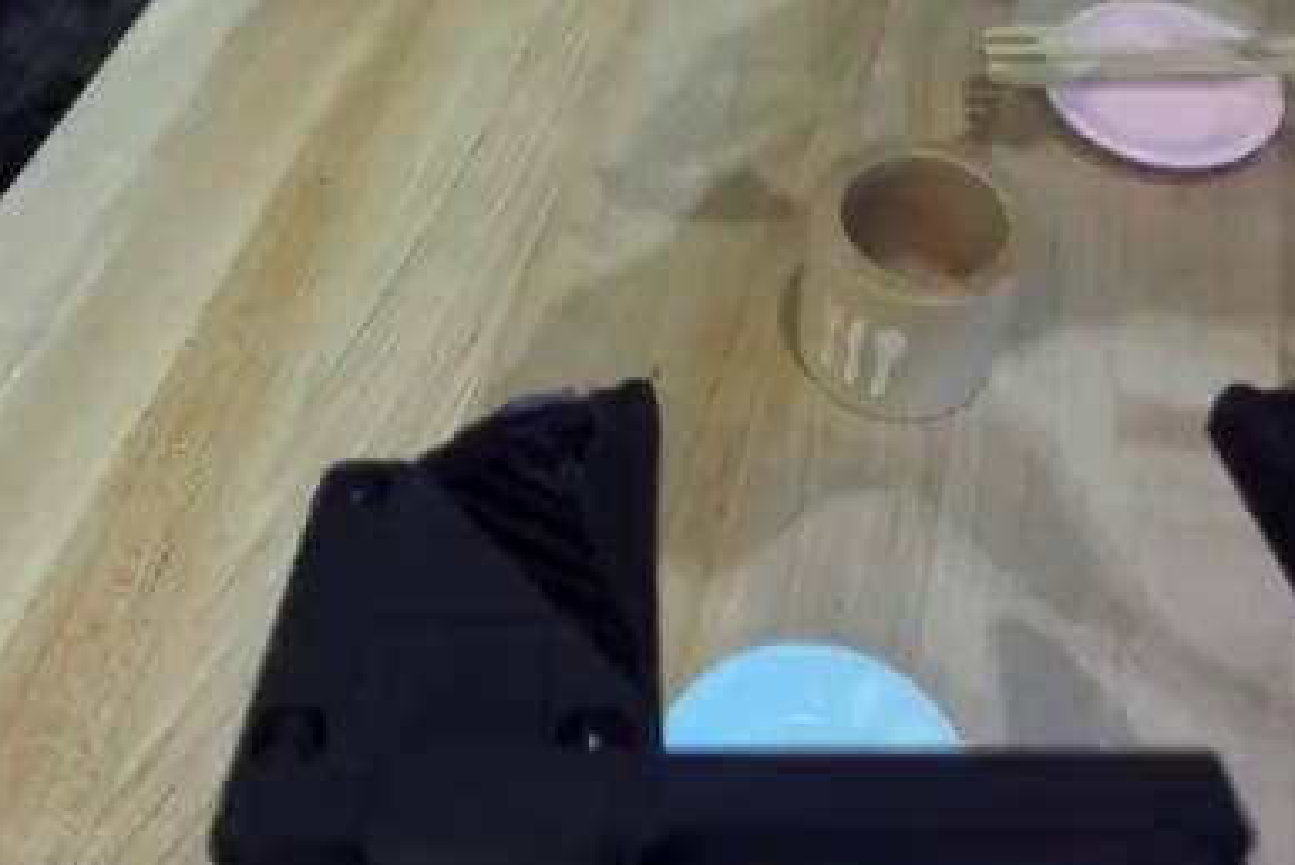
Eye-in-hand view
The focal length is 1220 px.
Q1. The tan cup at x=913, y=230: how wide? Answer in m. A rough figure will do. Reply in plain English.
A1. Around 0.05 meters across.

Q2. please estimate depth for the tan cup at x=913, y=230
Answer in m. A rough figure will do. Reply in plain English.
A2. About 0.35 meters.

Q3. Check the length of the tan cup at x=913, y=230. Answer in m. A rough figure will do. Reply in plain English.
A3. About 0.08 meters.

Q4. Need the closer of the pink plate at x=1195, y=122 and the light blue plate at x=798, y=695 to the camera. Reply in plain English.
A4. The light blue plate.

